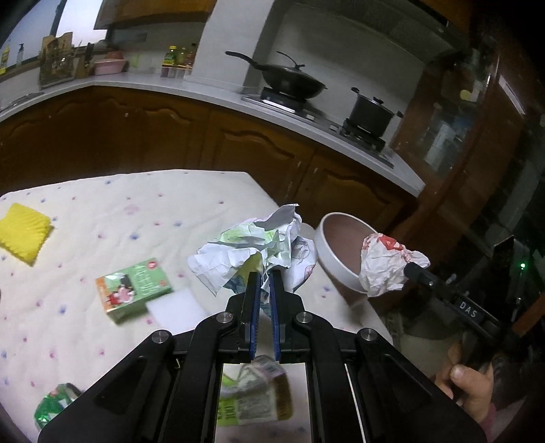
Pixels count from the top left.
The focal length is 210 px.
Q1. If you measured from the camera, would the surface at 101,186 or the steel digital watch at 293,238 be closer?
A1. Steel digital watch not visible.

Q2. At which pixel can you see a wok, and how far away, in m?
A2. 293,81, 0.787 metres

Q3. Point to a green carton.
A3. 134,289

